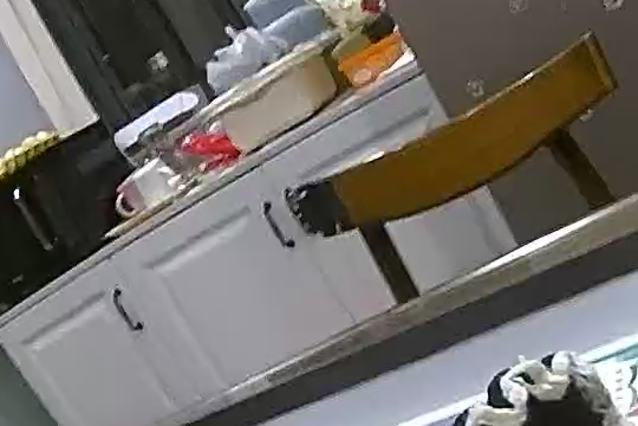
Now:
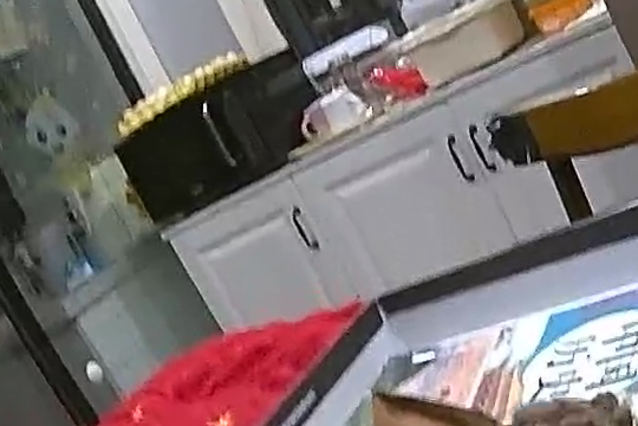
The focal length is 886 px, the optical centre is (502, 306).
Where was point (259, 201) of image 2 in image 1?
[80, 285]
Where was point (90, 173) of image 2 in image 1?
out of view
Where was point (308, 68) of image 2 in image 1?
[120, 140]
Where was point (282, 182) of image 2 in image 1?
[101, 264]
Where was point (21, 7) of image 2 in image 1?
out of view
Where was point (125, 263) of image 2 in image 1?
out of view
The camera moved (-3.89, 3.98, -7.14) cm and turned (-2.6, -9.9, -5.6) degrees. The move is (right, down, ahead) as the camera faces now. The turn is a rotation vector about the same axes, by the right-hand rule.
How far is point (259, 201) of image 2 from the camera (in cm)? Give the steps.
Same point in image 1: (80, 285)
Lens distortion: too large to triangulate
Depth by eye: about 213.6 cm
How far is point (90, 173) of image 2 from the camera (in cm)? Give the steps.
Same point in image 1: out of view, so can't triangulate
Depth by eye: about 227.2 cm
